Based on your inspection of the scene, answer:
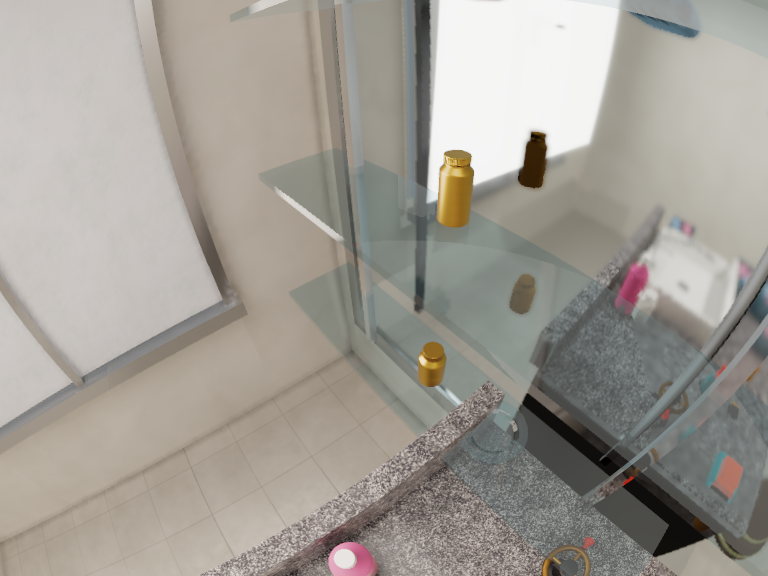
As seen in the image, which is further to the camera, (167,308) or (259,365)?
(259,365)

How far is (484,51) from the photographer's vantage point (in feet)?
1.909

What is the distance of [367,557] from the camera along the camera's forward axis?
531 mm

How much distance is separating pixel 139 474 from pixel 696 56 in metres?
2.661

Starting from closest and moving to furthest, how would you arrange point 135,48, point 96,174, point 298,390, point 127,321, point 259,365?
point 135,48 → point 96,174 → point 127,321 → point 259,365 → point 298,390

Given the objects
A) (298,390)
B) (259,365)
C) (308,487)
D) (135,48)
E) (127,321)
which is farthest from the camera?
(298,390)

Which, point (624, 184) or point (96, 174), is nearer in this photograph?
point (624, 184)

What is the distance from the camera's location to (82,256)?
2.904 ft

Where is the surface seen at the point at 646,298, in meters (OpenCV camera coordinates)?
(0.490, 0.020, 0.544)

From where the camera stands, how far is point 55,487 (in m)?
1.174

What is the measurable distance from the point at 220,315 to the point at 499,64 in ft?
4.199

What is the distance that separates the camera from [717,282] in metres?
0.409

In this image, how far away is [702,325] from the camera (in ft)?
1.496

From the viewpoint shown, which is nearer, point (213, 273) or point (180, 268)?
point (180, 268)

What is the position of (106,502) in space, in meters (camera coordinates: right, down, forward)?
(-1.622, 1.254, 1.377)

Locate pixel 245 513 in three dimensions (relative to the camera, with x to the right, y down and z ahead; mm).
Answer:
(-695, 1132, 1458)

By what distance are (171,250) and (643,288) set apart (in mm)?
1364

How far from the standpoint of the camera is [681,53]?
0.306m

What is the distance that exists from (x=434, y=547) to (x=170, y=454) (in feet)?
5.624

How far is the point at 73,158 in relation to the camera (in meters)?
0.728

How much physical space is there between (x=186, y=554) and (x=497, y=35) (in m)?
2.291

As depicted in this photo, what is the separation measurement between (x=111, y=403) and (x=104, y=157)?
1.133m

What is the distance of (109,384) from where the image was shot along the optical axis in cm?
110.6
